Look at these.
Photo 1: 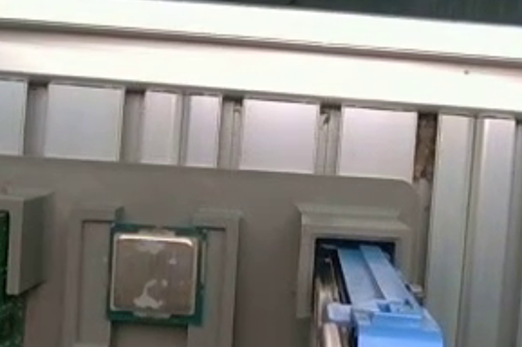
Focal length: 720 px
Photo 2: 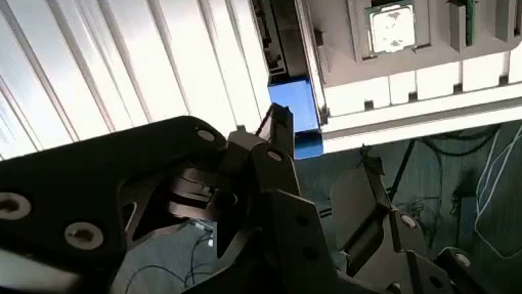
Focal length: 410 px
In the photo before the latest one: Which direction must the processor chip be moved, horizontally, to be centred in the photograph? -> right
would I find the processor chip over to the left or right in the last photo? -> right
